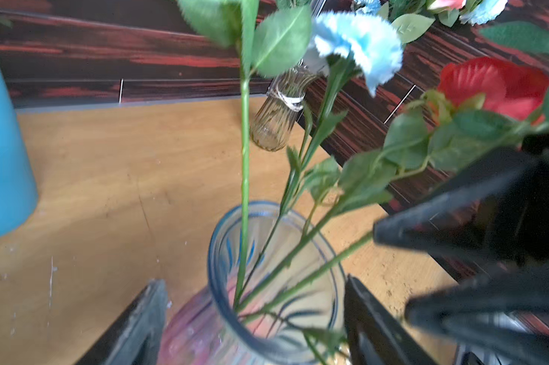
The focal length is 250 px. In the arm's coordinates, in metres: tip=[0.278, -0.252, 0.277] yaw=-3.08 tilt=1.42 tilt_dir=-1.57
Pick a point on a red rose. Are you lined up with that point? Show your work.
Red rose: at (494, 85)
Spot straight below the gripper: below the picture
Error right in the picture ≈ 0.152 m
Error up in the picture ≈ 0.121 m
Picture right, in the arm's axes = (cos(yaw), sin(yaw)) = (cos(-3.08), sin(-3.08)) = (-0.998, -0.062)
Picture up, in the arm's axes = (-sin(yaw), cos(yaw)) = (0.062, -0.998)
Move = error right × picture right + error up × picture up = 0.152 × (-0.998, -0.062) + 0.121 × (0.062, -0.998) = (-0.144, -0.130) m
New position = tip + move = (0.278, -0.252) + (-0.144, -0.130) = (0.134, -0.382) m
Length of the move = √((-0.144)² + (-0.130)²) = 0.194 m
Lined up (within 0.02 m)? 0.194 ≥ 0.02, so no
